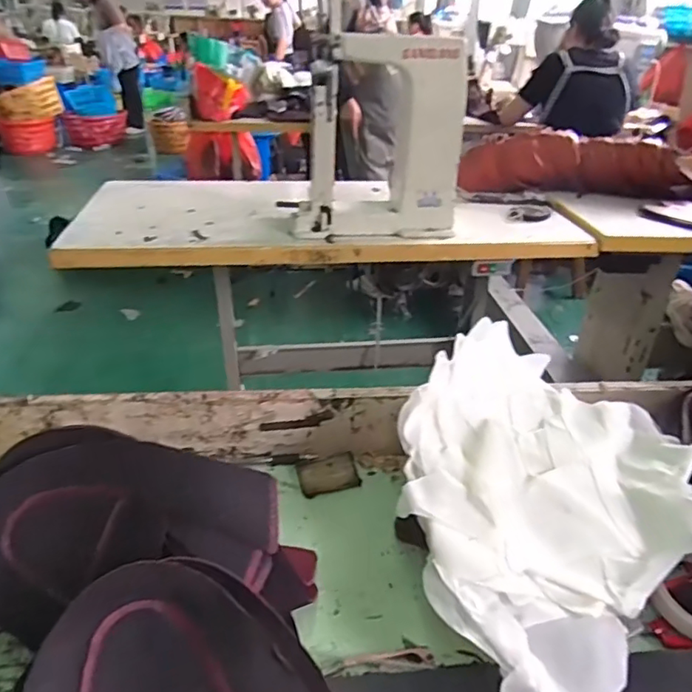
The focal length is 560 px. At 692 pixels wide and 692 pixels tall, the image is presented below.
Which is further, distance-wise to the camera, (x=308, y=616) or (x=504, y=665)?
(x=308, y=616)

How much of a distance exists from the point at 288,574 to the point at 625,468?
325 mm

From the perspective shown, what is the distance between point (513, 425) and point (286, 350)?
138.9 cm

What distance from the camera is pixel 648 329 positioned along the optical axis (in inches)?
64.97

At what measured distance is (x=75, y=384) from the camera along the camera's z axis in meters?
2.271

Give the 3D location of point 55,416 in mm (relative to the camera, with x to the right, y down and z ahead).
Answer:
(-299, 73, 575)

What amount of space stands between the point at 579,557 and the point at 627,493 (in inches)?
3.29

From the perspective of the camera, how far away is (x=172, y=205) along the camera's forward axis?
144.6cm

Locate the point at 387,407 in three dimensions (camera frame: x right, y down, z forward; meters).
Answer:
(0.045, 0.066, 0.597)

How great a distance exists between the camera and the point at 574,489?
1.611ft

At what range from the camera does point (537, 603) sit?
0.418m

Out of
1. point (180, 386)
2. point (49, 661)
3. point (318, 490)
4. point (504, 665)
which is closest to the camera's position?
point (49, 661)

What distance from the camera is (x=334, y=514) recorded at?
1.817 ft

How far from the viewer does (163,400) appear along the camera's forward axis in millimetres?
576

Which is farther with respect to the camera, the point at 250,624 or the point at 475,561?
the point at 475,561

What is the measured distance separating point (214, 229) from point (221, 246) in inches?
4.48

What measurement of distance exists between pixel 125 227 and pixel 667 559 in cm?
123.6

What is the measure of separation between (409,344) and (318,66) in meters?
0.968

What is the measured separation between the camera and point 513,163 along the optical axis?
164.0 centimetres

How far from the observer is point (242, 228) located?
1337 mm

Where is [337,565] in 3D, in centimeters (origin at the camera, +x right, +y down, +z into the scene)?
(-0.8, 19.8, 50.4)

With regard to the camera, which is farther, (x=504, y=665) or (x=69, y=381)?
(x=69, y=381)

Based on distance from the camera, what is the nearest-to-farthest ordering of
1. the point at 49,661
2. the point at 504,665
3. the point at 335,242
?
the point at 49,661 → the point at 504,665 → the point at 335,242
